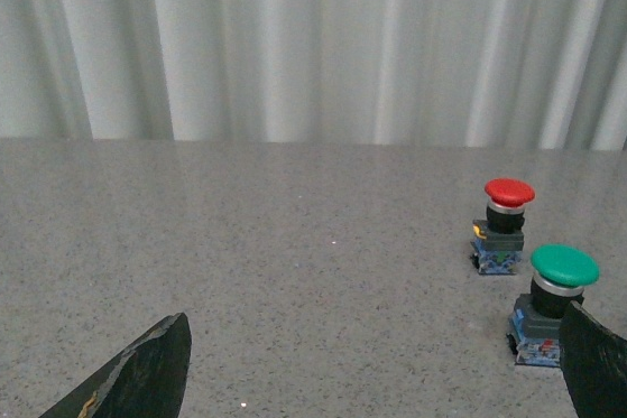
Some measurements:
### Measured from the green button located at (564,265), is the red-capped button located at (507,192) up or down in the camera frame? Return JSON.
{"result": "up"}

### Does the red-capped button located at (507,192) have a width larger than 7.5 centimetres? Return JSON.
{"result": false}

### Which way does the red-capped button located at (507,192) need to move, left or right, to be horizontally centred in the photo? Return JSON.
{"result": "left"}

